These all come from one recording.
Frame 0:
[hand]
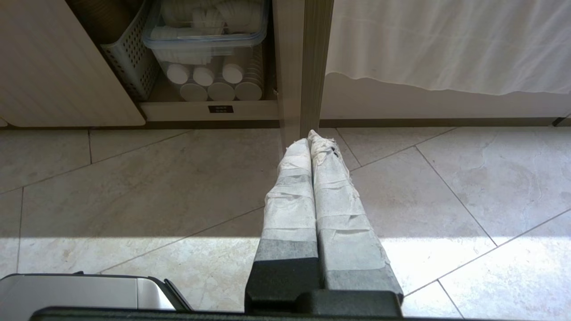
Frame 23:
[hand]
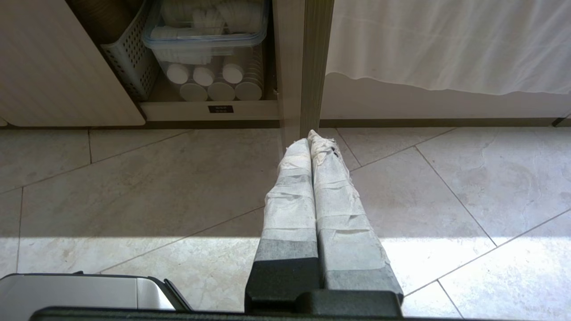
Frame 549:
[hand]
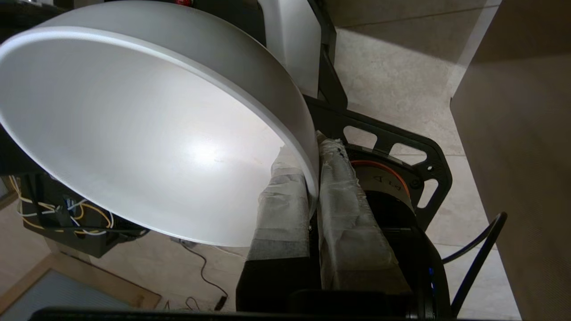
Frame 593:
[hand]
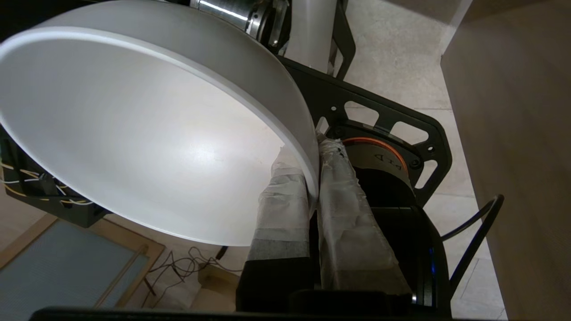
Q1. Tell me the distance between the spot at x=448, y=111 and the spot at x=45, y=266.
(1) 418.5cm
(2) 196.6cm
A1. (2)

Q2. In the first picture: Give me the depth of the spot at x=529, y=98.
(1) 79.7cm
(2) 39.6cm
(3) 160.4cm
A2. (1)

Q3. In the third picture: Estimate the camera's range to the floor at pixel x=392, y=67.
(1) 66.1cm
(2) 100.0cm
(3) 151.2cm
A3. (1)

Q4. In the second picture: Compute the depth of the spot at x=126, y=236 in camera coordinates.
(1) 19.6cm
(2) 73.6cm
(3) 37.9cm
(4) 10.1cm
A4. (2)

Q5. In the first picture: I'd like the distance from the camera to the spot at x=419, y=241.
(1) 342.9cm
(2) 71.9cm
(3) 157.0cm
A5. (2)

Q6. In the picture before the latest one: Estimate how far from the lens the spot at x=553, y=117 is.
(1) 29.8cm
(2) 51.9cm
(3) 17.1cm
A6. (1)

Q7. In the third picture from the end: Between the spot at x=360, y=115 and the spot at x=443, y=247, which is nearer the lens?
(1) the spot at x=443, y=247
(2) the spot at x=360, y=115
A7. (1)

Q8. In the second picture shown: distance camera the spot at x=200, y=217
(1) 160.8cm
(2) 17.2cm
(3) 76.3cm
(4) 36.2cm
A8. (3)

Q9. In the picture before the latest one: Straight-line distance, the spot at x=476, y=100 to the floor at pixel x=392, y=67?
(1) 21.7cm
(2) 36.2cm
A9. (1)

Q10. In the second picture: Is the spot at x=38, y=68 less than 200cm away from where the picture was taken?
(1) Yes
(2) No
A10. (1)

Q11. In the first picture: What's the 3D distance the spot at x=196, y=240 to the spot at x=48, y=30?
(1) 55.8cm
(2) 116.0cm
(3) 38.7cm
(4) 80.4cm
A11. (1)

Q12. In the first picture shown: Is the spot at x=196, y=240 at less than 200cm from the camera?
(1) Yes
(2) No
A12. (1)

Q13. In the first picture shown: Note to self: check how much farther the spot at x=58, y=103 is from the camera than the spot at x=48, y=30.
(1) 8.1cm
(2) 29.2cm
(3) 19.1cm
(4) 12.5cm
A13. (3)

